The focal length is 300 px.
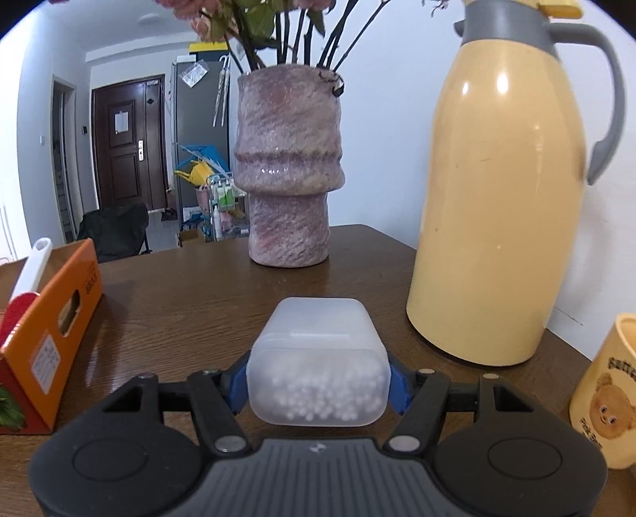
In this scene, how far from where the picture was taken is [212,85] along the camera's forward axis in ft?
7.038

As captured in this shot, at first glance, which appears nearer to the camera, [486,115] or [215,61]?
[486,115]

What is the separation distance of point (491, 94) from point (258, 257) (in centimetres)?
31.1

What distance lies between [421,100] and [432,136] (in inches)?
12.71

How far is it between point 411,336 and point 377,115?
508 millimetres

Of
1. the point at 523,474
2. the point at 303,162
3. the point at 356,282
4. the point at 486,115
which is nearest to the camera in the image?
the point at 523,474

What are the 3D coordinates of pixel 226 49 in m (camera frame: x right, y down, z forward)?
(-0.895, -2.293, 2.065)

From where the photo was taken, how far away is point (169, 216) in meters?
3.558

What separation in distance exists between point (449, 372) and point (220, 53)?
3.137 m

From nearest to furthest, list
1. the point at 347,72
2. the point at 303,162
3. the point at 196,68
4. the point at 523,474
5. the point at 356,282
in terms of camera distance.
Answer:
the point at 523,474 → the point at 303,162 → the point at 356,282 → the point at 347,72 → the point at 196,68

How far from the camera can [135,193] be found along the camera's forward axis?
3635mm

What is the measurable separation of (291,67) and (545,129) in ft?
0.794

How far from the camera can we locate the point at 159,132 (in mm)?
3417

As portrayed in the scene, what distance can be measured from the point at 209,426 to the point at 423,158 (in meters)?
0.525

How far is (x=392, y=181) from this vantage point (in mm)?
556

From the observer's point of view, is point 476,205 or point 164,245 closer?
point 476,205

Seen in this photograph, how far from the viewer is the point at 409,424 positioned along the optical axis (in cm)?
6.5

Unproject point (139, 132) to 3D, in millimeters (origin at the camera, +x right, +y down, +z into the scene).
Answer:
(-2608, -2241, 3281)

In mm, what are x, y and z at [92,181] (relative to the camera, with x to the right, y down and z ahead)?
(-3301, -1532, 3168)

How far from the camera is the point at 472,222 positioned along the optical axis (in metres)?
0.178

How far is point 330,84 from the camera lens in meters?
0.268

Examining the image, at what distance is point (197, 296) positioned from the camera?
298mm

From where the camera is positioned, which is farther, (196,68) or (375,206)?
(196,68)
